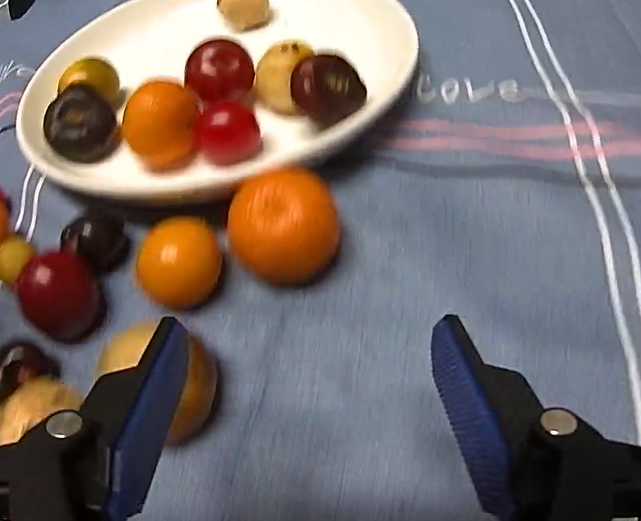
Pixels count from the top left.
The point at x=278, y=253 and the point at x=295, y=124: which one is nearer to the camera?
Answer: The point at x=278, y=253
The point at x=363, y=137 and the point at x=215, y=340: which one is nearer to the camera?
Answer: The point at x=215, y=340
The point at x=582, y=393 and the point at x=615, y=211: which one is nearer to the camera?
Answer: The point at x=582, y=393
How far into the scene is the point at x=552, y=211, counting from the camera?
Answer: 0.213 m
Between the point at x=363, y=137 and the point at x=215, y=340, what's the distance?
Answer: 0.133 m
